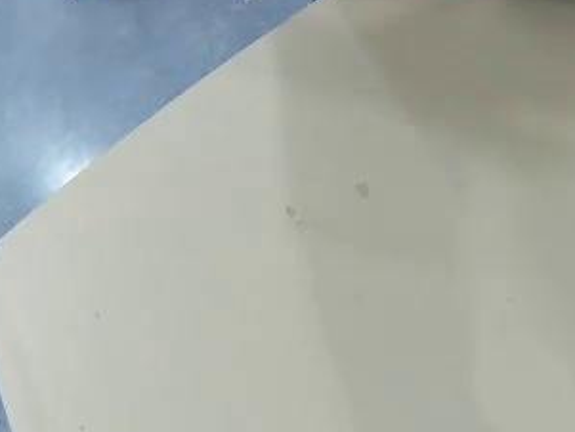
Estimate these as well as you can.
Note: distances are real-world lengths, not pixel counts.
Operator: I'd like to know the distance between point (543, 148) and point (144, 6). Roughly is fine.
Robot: 1.8 m
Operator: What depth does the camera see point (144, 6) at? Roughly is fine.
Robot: 2.0 m
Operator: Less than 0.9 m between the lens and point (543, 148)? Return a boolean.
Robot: true
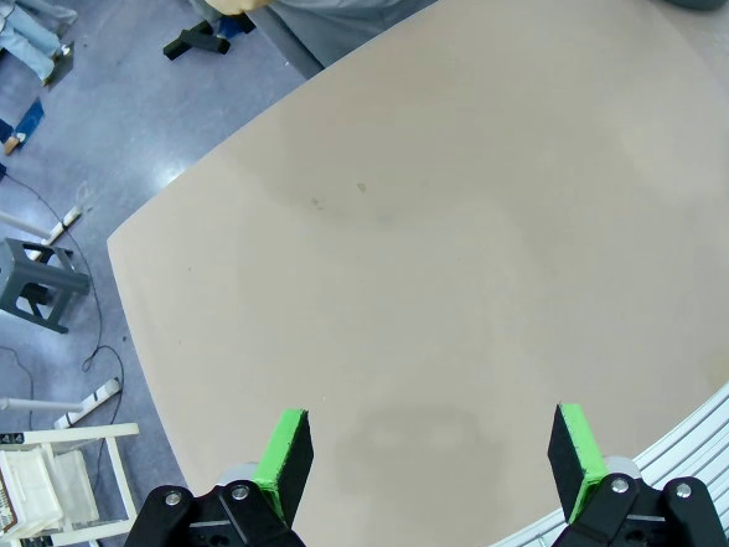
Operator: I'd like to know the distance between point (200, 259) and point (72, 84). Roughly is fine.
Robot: 2.6 m
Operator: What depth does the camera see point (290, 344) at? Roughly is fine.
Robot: 0.5 m
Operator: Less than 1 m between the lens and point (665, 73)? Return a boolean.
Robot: true
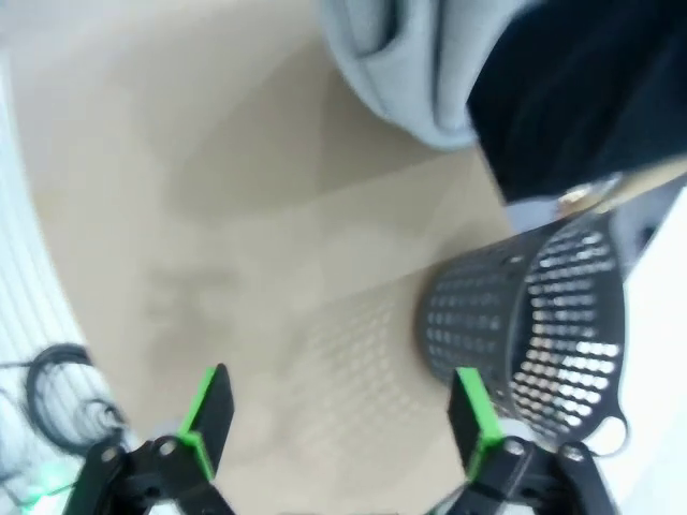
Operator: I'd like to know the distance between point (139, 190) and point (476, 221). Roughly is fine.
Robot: 0.5 m
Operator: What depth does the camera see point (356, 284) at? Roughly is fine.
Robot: 0.5 m
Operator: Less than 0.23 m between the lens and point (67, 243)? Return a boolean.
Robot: false
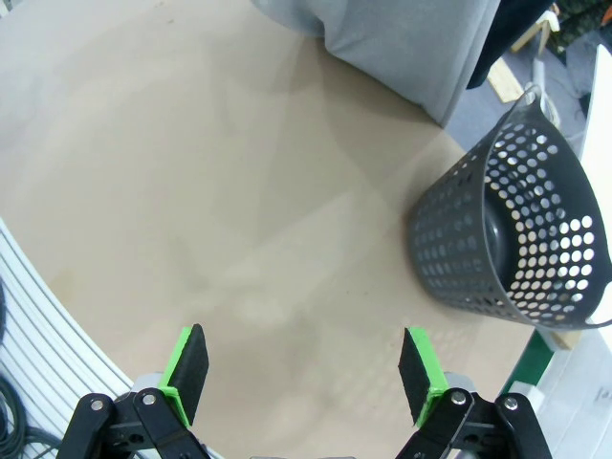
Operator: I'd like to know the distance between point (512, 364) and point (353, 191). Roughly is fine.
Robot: 0.4 m
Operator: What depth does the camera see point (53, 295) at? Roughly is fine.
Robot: 0.4 m
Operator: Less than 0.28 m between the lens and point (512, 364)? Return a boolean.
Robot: false
